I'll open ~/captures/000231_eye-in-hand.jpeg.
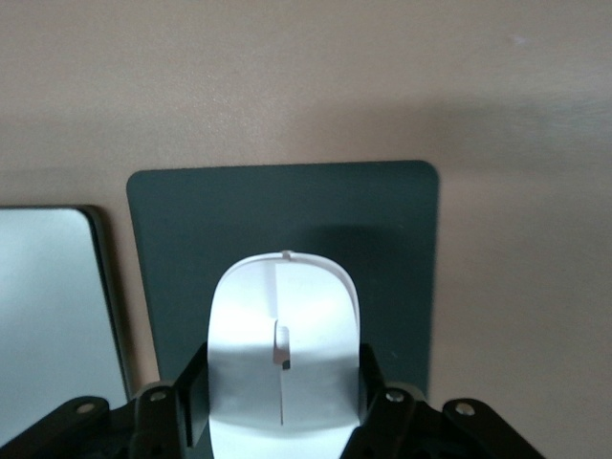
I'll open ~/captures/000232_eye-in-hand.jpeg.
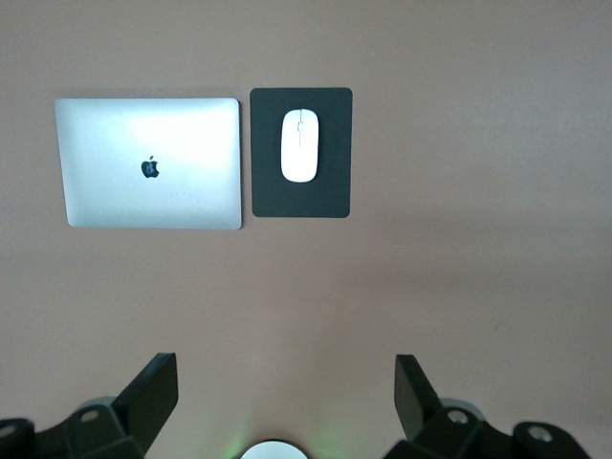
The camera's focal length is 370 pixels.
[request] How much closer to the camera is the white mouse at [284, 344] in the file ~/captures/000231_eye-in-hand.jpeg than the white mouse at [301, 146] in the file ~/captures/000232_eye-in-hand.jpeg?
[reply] 17.9 inches
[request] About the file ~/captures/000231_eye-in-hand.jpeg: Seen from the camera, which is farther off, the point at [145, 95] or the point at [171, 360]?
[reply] The point at [171, 360]
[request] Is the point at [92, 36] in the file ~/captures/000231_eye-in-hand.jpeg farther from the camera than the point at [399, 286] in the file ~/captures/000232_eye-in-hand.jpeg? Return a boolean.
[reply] False
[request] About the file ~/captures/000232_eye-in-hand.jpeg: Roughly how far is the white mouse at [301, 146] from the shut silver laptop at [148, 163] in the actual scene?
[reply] Approximately 10.1 inches
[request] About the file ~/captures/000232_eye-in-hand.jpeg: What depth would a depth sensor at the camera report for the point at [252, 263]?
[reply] Approximately 25.4 inches
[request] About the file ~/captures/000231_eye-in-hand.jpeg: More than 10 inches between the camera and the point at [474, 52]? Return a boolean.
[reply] False
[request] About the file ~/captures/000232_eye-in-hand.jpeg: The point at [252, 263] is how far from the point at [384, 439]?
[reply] Approximately 16.7 inches
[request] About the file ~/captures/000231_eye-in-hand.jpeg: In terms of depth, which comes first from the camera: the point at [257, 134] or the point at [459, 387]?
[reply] The point at [257, 134]
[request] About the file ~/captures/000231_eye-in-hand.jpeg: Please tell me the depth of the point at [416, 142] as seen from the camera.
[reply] Approximately 7.0 inches
